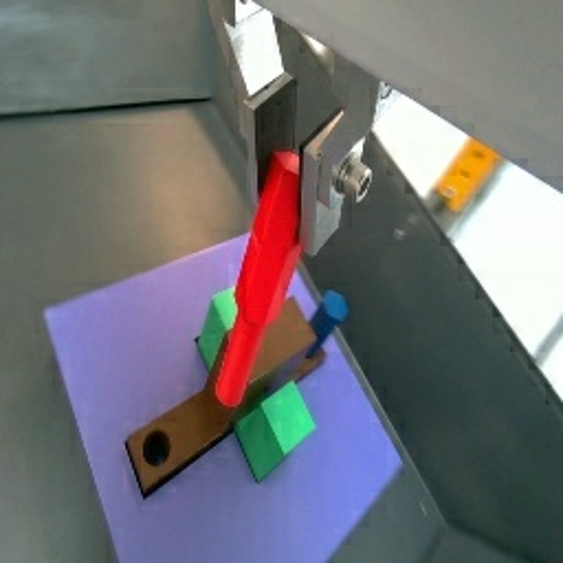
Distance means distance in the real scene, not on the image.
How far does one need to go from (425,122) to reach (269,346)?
312 millimetres

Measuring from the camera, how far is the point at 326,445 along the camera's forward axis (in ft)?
0.99

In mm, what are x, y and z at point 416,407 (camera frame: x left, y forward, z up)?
(-159, 383, -107)

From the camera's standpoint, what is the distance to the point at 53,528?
0.25m

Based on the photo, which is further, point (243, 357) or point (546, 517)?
point (546, 517)

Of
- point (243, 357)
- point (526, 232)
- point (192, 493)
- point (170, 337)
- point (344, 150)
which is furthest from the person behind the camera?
point (526, 232)

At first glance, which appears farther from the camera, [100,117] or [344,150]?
[100,117]

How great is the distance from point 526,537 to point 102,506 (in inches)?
14.70

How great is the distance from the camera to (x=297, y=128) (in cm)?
44.5

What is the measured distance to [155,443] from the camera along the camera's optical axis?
253 millimetres

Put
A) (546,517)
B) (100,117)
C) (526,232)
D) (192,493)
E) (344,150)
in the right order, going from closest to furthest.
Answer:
(344,150)
(192,493)
(546,517)
(526,232)
(100,117)

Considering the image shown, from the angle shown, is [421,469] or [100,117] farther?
[100,117]

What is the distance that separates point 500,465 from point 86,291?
426mm

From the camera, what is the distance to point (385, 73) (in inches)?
2.72

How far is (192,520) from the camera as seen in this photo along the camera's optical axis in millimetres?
238

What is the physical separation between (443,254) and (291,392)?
206 mm

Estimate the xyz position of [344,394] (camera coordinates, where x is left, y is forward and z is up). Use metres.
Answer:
(-0.067, 0.331, -0.082)

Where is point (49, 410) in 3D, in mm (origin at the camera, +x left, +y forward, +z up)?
(187, 282, -80)

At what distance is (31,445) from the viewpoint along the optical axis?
10.52 inches

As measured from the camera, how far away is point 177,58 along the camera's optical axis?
0.50m

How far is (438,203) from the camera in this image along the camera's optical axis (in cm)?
39.3

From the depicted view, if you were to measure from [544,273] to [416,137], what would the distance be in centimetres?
17.7

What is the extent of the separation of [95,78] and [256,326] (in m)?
0.40
